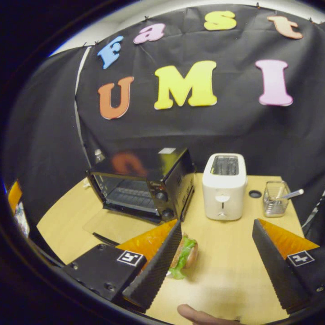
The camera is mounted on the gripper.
How far away does the point at <293, 87> sit from the point where this was shot?
A) 11.7 centimetres
B) 70.8 centimetres
C) 21.3 centimetres
D) 38.9 centimetres
D
quick check: the oven @ <144, 180> or the point at <264, 98> closer to cam?
A) the oven @ <144, 180>
B) the point at <264, 98>
A
Need depth of the white toaster @ <224, 185> from the camera.
A) 34.4 centimetres
B) 59.8 centimetres
C) 104.0 centimetres
A
What is the distance between the camera and the point at <195, 225>?
A) 110.4 centimetres
B) 40.3 centimetres
C) 66.7 centimetres
D) 24.4 centimetres
B
